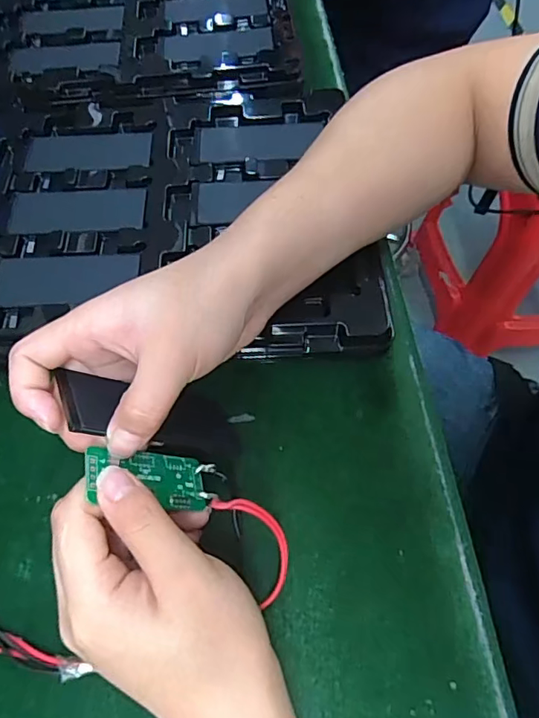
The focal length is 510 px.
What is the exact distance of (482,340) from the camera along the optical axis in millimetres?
1071

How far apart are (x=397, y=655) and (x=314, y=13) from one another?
0.517m

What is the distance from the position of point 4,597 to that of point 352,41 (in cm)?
75.5

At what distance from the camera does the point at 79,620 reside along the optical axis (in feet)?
0.570

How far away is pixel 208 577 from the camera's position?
18.8 cm

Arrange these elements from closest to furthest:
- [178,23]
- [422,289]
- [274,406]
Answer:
1. [274,406]
2. [178,23]
3. [422,289]

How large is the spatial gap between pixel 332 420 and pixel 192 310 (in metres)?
0.118

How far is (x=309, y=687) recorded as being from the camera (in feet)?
0.770

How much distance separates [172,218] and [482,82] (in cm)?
20.0

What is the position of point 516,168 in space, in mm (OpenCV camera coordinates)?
(138, -109, 296)

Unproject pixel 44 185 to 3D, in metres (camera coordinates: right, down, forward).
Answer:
(-0.164, -0.126, 0.349)

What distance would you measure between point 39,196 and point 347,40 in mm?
552

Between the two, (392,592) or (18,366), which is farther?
(392,592)

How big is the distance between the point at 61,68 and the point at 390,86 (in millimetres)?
266

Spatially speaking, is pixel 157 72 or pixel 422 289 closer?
pixel 157 72

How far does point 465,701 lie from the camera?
0.773ft

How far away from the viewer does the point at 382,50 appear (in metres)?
0.719

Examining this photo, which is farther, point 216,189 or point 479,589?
point 216,189

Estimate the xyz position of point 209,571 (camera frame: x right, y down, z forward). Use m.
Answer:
(-0.023, 0.077, 0.190)

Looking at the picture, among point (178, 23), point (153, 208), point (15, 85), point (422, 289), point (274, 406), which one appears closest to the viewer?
point (274, 406)

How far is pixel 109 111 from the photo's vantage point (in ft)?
1.225

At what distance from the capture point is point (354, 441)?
0.936 ft

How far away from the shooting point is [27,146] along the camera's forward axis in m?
0.358
